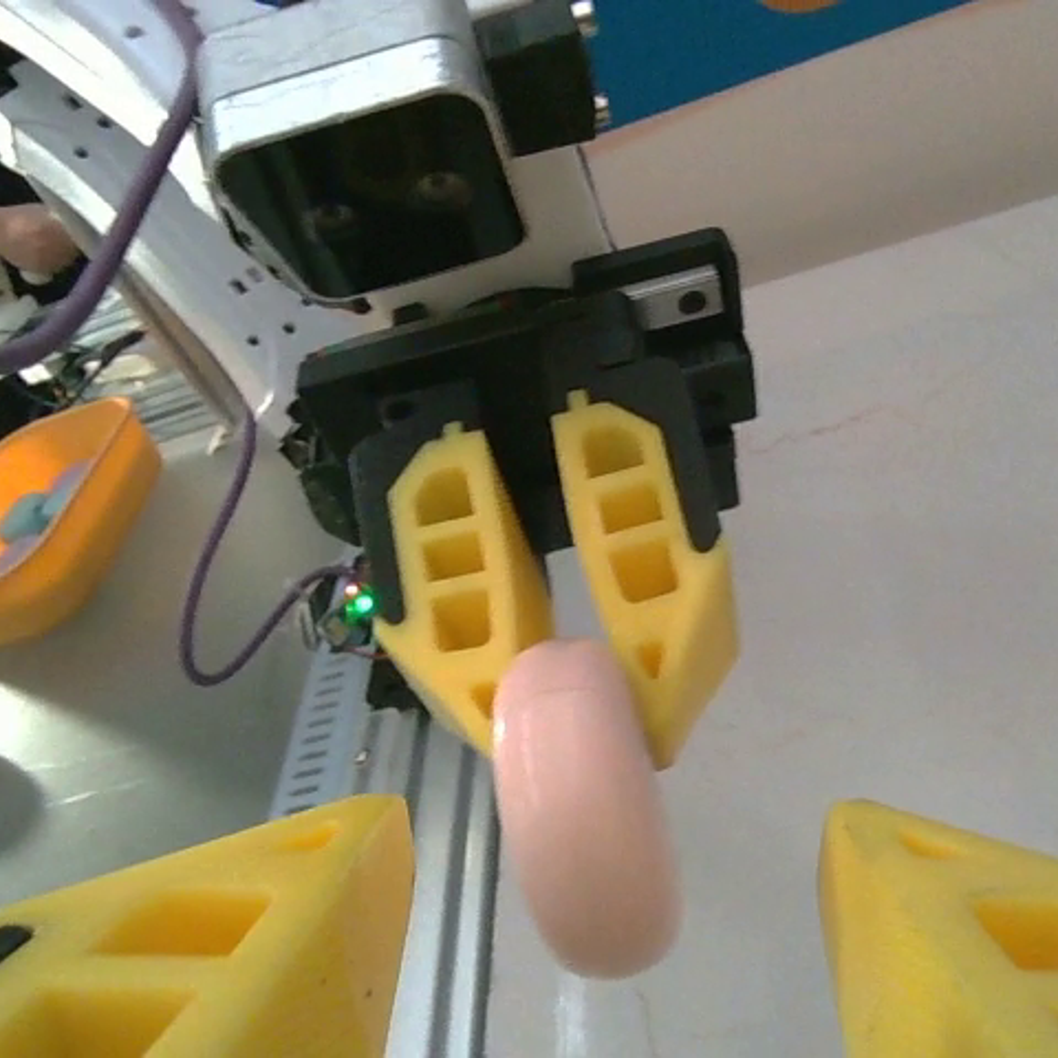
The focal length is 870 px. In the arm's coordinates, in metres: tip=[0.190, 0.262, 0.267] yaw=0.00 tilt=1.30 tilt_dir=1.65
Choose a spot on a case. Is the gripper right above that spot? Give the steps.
Case: at (589, 816)
Going straight down, the gripper lands: below the picture
Error right in the picture ≈ -0.009 m
Error up in the picture ≈ 0.012 m
Picture right, in the arm's axes = (cos(yaw), sin(yaw)) = (cos(0.00), sin(0.00)) = (1.000, 0.000)
Picture up, in the arm's axes = (-sin(yaw), cos(yaw)) = (0.000, 1.000)
Move = error right * picture right + error up * picture up = -0.009 * (1.000, 0.000) + 0.012 * (0.000, 1.000) = (-0.009, 0.012) m
New position = tip + move = (0.190, 0.262) + (-0.009, 0.012) = (0.181, 0.274) m
Length of the move = sqrt((-0.009)^2 + 0.012^2) = 0.015 m
Lined up (within 0.02 m)? 0.015 < 0.02, so yes
